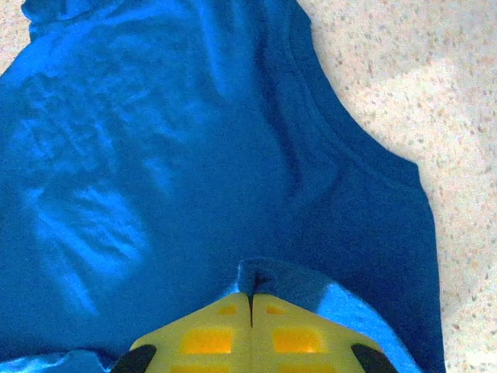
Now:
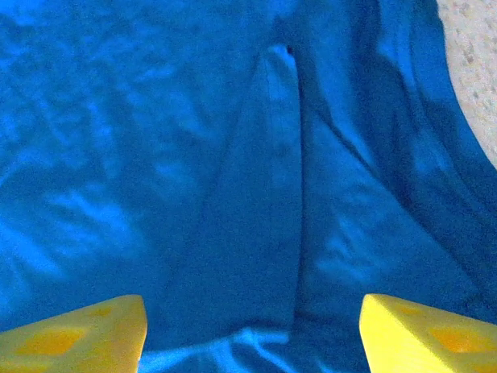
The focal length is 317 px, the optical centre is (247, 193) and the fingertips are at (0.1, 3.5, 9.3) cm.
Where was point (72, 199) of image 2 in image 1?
[89, 192]
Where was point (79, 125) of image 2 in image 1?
[90, 140]
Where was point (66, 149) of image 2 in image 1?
[83, 158]
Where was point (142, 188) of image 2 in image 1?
[134, 181]
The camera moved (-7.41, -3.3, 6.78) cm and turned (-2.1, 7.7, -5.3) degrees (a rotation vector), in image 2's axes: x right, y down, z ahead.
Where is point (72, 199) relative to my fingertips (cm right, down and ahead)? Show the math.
Match in image 1: (89, 192)
Lens distortion: small
Without the rotation = (89, 192) rotated by (2.1, -7.7, 5.3) degrees = (33, 162)
Shift in x = 33 − 72 = -39 px
Pixels from centre = 33 − 247 = -214 px
Depth = (focal length × move right − pixels from centre × move ahead) / shift = (317 × (-7.41) − (-214) × 6.78) / (-39) = (-2348.97 − (-1450.92)) / (-39) = -898.05 / (-39) = 23.0 cm
Right of the camera ≈ -12.8 cm
Down from the camera ≈ 0.4 cm
Offset = (right, down, depth) − fingertips = (-12.8, 0.4, 23.0) − (0.1, 3.5, 9.3) = (-12.9, -3.1, 13.7) cm
Is that point where the fingertips would close? no
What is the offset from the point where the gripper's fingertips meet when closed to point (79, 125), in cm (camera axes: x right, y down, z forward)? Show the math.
Match in image 1: (90, 140)
Lens distortion: small
Without the rotation = (90, 140) rotated by (2.1, -7.7, 5.3) degrees = (38, 106)
Shift in x = 38 − 79 = -41 px
Pixels from centre = 38 − 247 = -209 px
Depth = (focal length × move right − pixels from centre × move ahead) / shift = (317 × (-7.41) − (-209) × 6.78) / (-41) = (-2348.97 − (-1417.02)) / (-41) = -931.95 / (-41) = 22.7 cm
Right of the camera ≈ -12.2 cm
Down from the camera ≈ -4.9 cm
Offset = (right, down, depth) − fingertips = (-12.2, -4.9, 22.7) − (0.1, 3.5, 9.3) = (-12.3, -8.4, 13.4) cm
Is that point where the fingertips would close? no
